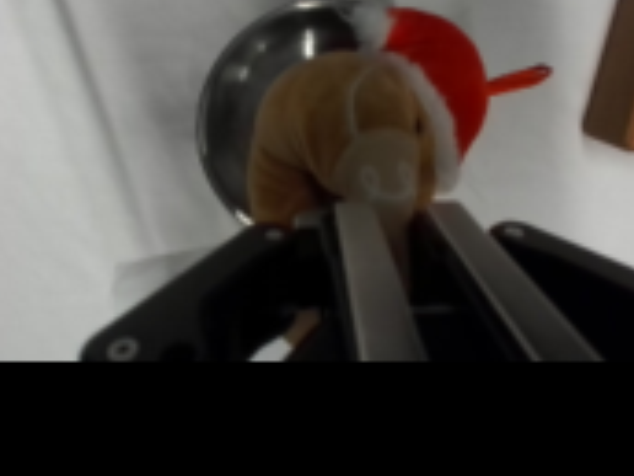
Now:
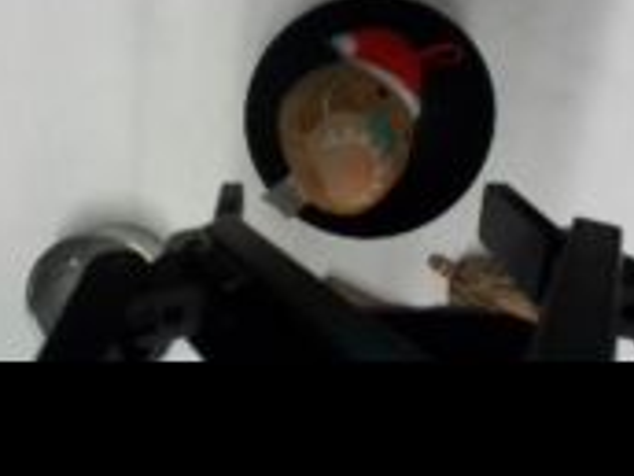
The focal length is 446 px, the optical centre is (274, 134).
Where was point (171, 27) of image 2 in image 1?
out of view
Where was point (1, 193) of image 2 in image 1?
[92, 51]
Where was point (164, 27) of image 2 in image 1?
out of view
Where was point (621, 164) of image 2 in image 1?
out of view
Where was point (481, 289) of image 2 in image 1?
out of view
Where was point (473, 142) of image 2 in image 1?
out of view
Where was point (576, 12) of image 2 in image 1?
out of view
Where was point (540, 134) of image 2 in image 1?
out of view
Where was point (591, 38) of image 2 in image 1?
out of view
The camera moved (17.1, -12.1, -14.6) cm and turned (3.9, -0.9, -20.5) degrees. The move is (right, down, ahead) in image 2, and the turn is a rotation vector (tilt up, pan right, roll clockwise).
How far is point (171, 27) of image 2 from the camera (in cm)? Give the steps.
In image 1: out of view, so can't triangulate
Estimated depth ≈ 37.5 cm
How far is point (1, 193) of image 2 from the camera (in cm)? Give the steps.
In image 1: (92, 51)
Lens distortion: small
With the camera's turn undone = (92, 51) rotated by (-3.9, 0.9, 20.5) degrees = (137, 26)
Disparity in y = 26 − 193 = -167 px
Pixels from centre = 26 − 134 = -108 px
Depth = (focal length × move down − pixels from centre × move ahead) ÷ disparity = (446 × (-12.1) − (-108) × (-14.6)) ÷ (-167) = (-5396.6 − 1576.8) ÷ (-167) = -6973.4 ÷ (-167) = 41.8 cm
